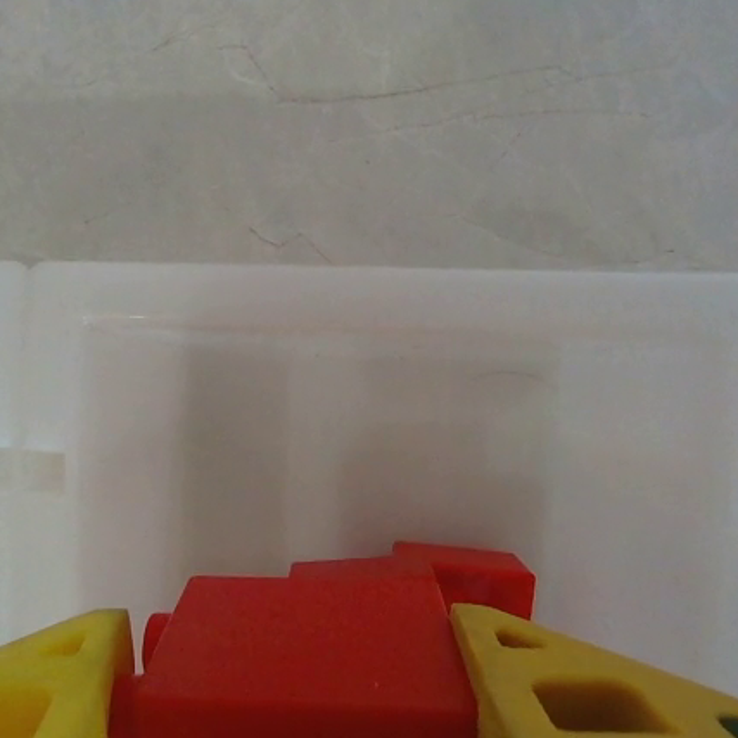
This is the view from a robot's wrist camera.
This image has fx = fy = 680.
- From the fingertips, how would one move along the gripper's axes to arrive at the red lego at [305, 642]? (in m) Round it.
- 0.00 m to the right / 0.01 m up / 0.01 m back.
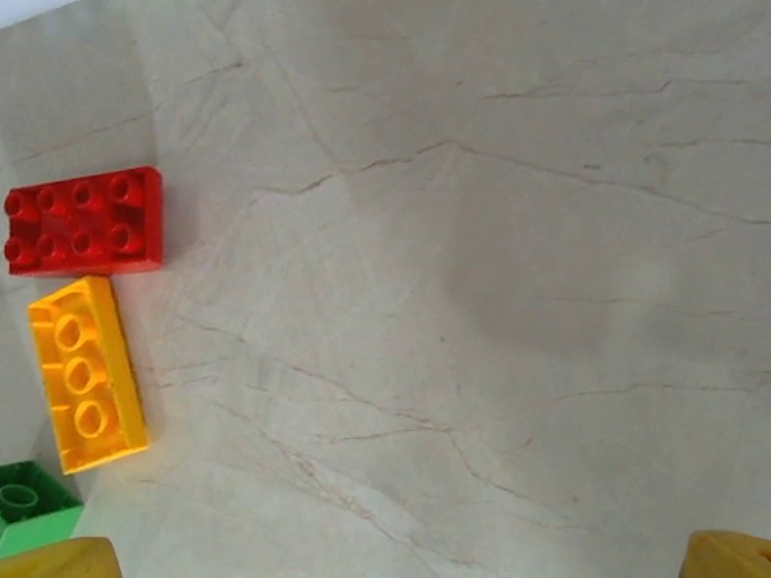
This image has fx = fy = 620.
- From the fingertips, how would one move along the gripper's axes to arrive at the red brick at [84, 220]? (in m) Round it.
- 0.11 m to the left / 0.01 m up / 0.14 m forward.
